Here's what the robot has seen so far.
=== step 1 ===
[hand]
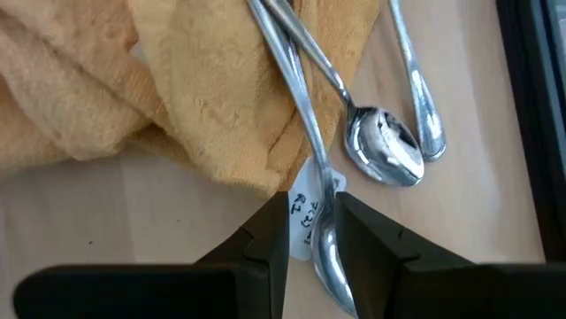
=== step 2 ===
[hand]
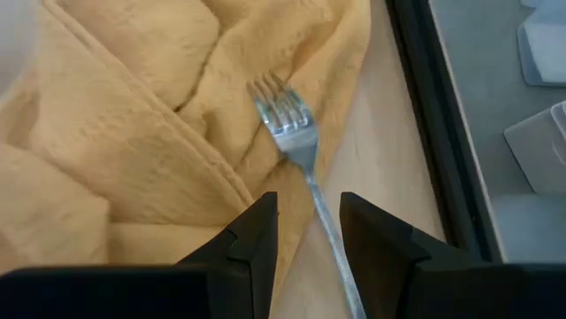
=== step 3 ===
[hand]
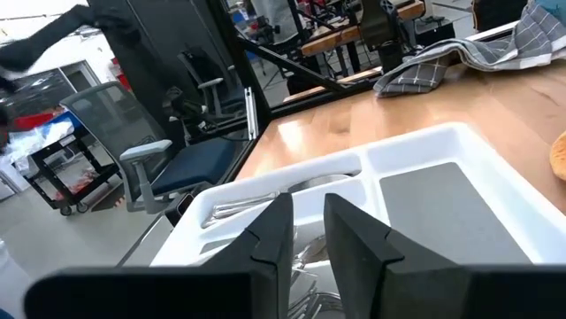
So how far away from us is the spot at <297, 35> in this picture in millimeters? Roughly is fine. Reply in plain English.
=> As far as I can tell, the spot at <297, 35> is 2083 millimetres from the camera.
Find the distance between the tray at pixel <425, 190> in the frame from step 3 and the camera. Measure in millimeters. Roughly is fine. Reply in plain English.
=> The camera is separated from the tray at pixel <425, 190> in the frame from step 3 by 338 millimetres.
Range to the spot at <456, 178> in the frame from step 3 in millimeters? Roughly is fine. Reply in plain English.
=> Along the camera's viewing axis, the spot at <456, 178> in the frame from step 3 is 334 millimetres out.
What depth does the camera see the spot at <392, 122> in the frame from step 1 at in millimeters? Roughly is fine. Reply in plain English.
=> The range from the camera to the spot at <392, 122> in the frame from step 1 is 158 millimetres.
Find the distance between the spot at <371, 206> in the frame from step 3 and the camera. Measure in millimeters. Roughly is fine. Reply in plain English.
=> The camera is separated from the spot at <371, 206> in the frame from step 3 by 298 millimetres.
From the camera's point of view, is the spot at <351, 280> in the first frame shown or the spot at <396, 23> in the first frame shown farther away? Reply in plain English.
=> Between the spot at <396, 23> in the first frame shown and the spot at <351, 280> in the first frame shown, the more distant from the lens is the spot at <396, 23> in the first frame shown.
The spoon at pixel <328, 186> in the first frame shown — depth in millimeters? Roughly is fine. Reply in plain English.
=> The spoon at pixel <328, 186> in the first frame shown has a depth from the camera of 148 millimetres.
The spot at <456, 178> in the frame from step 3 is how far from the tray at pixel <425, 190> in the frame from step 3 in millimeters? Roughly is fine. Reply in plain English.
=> The distance separating the tray at pixel <425, 190> in the frame from step 3 and the spot at <456, 178> in the frame from step 3 is roughly 38 millimetres.
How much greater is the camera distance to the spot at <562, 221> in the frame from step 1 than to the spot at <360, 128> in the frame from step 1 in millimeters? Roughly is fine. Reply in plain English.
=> With the spot at <360, 128> in the frame from step 1 set to zero depth, the spot at <562, 221> in the frame from step 1 sits at 29 millimetres.
